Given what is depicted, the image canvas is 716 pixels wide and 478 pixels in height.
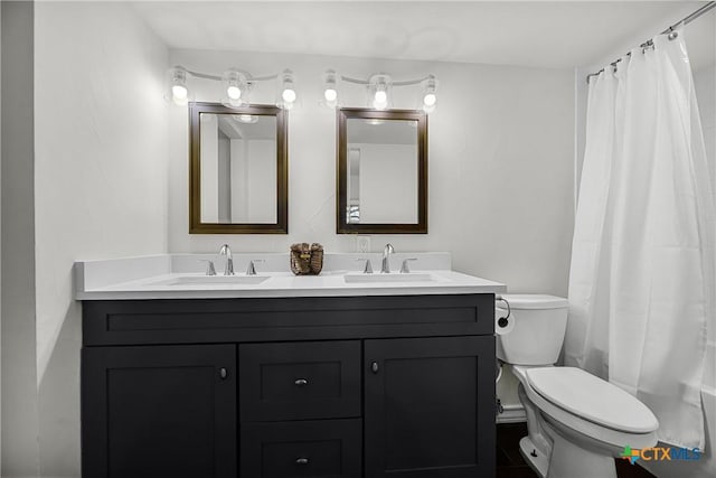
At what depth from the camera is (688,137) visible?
1409 mm

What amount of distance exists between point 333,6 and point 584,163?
155cm

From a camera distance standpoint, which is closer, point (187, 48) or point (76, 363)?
point (76, 363)

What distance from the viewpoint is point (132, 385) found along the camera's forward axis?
1222 mm

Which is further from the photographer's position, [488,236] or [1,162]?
[488,236]

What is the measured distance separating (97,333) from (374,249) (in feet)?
4.22

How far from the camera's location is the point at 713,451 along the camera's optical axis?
1316mm

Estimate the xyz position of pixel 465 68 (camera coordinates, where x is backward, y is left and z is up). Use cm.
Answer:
(-197, -63, 99)

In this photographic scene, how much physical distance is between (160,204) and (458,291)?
5.01ft

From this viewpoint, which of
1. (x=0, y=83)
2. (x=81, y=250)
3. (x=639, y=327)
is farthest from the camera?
(x=639, y=327)

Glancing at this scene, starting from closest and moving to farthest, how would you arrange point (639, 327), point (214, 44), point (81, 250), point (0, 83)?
1. point (0, 83)
2. point (81, 250)
3. point (639, 327)
4. point (214, 44)

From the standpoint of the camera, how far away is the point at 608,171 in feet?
5.76

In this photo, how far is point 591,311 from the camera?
1765 millimetres

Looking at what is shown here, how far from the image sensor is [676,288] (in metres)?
1.39

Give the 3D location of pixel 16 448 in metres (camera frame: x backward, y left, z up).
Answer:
(-1.08, 1.09, -0.67)

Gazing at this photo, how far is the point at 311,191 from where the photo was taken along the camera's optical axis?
1.90 metres

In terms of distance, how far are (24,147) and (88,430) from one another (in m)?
0.98

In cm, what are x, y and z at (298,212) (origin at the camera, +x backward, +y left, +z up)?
(-189, 33, 15)

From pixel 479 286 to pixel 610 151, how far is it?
113cm

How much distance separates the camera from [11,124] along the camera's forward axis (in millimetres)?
1026

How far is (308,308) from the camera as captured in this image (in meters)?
1.28

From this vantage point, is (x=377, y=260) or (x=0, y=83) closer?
(x=0, y=83)
